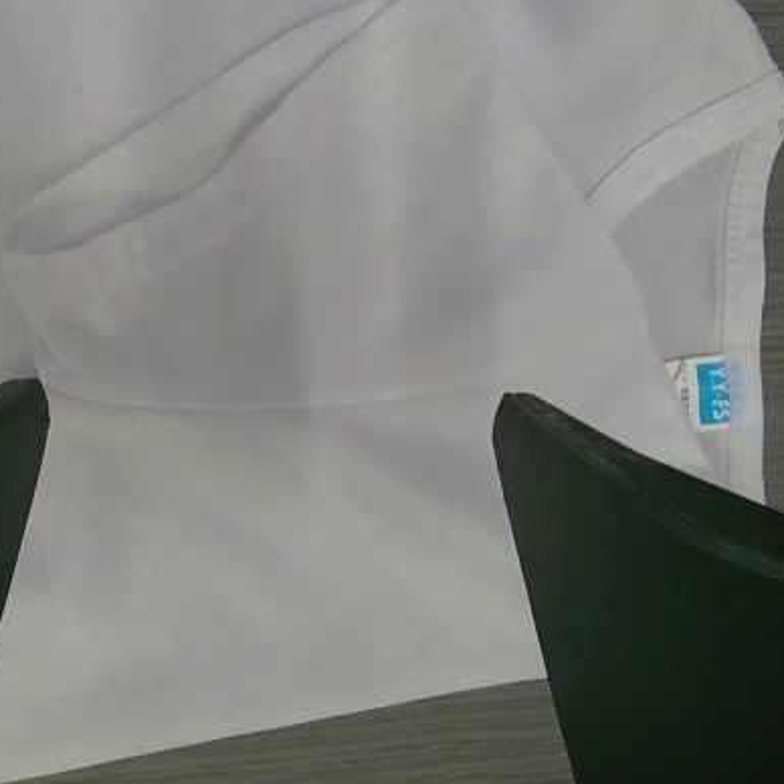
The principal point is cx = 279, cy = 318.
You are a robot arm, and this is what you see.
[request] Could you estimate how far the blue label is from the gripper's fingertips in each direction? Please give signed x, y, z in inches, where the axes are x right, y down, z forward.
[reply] 5.8, 0.0, 4.5
